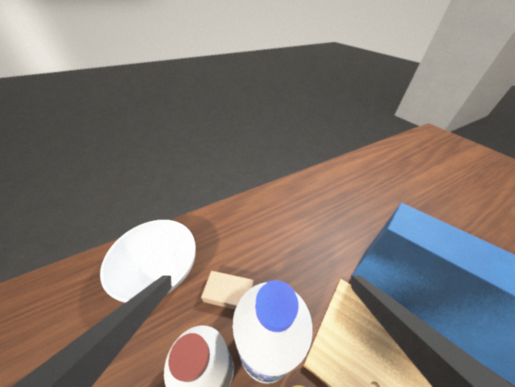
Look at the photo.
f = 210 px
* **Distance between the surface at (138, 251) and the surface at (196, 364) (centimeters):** 23.0
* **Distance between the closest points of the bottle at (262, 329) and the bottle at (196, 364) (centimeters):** 0.9
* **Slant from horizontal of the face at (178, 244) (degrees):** 36
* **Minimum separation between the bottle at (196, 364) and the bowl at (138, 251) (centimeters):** 6.7
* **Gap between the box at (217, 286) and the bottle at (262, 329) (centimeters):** 1.2
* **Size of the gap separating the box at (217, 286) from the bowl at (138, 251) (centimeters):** 2.8
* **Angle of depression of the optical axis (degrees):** 45
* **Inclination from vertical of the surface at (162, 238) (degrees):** 50
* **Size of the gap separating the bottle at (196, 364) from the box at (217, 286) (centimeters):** 4.0
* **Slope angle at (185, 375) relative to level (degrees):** 0
